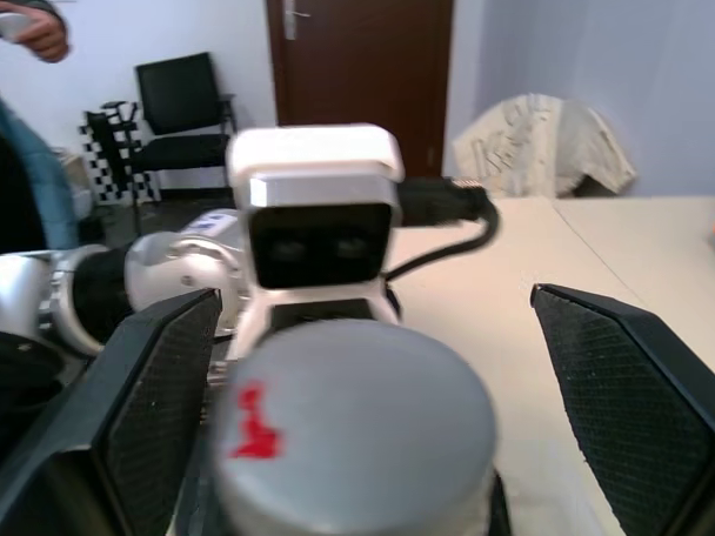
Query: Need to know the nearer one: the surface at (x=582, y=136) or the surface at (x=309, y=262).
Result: the surface at (x=309, y=262)
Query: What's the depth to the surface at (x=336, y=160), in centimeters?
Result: 12.6 cm
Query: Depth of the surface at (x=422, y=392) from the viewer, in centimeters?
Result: 7.6 cm
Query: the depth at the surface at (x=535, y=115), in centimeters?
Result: 130.3 cm
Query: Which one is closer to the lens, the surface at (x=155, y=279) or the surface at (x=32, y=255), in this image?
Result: the surface at (x=155, y=279)
